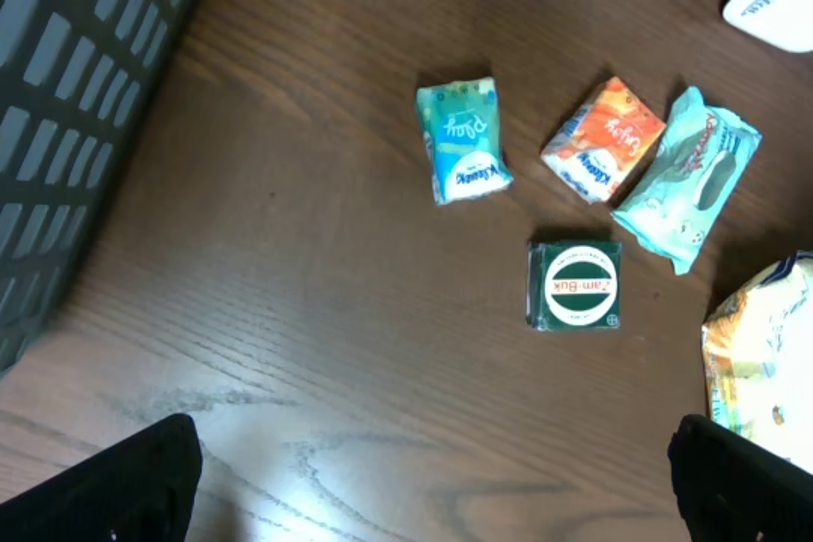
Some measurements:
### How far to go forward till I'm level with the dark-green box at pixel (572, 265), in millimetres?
236

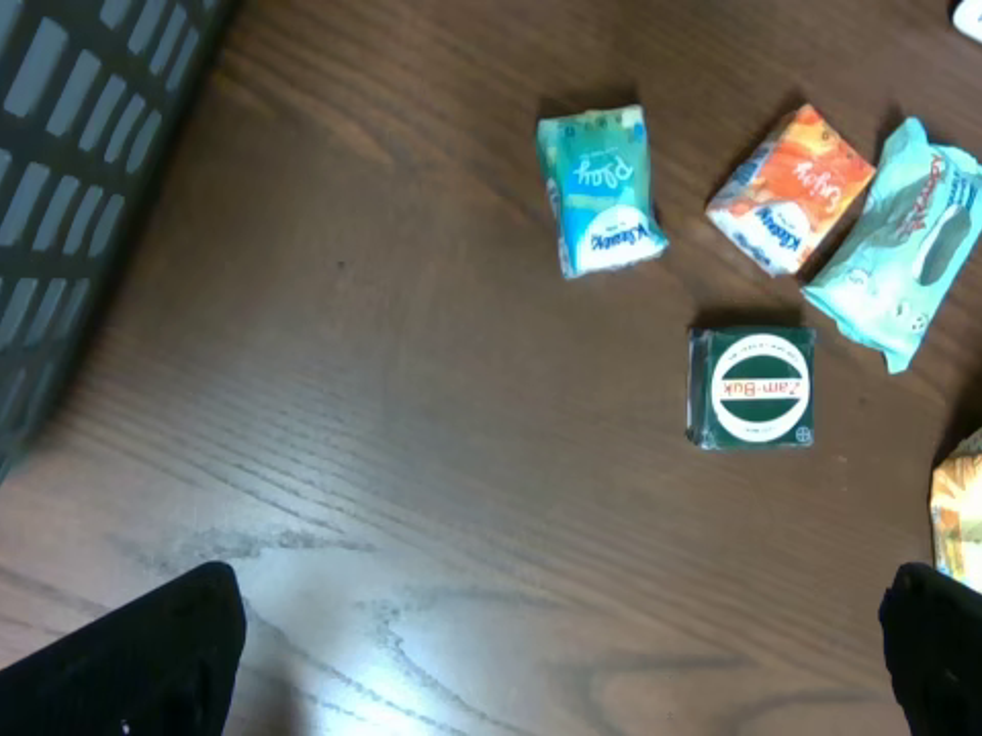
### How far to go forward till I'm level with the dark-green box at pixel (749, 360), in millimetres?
237

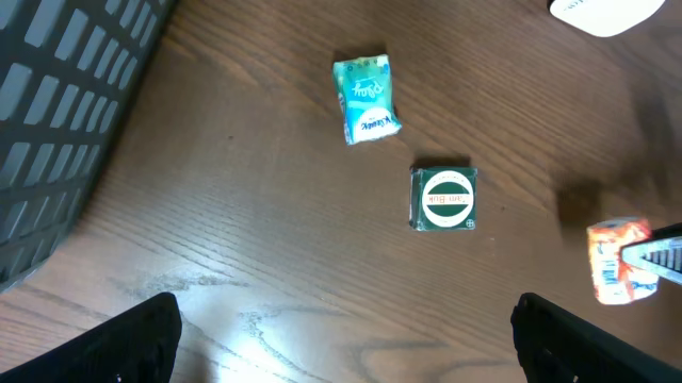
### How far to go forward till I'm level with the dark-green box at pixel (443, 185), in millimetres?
238

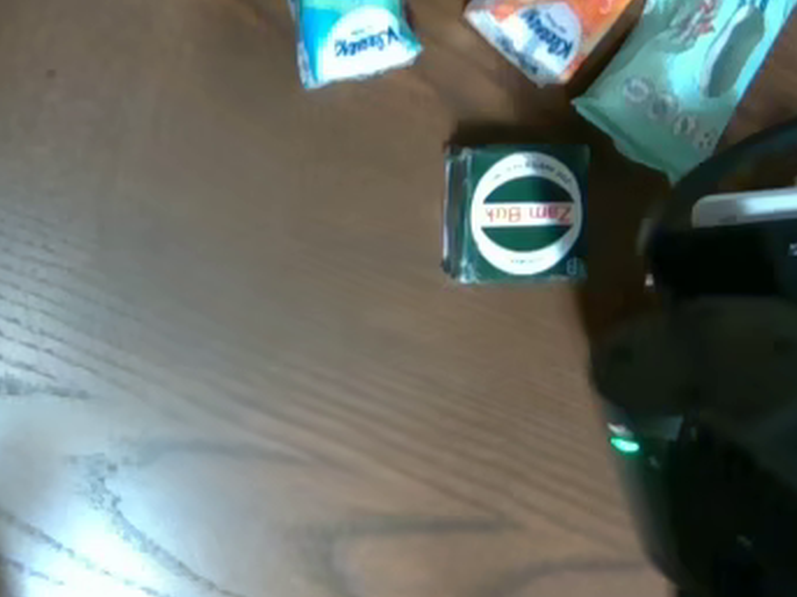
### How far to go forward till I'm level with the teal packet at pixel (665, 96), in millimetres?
255

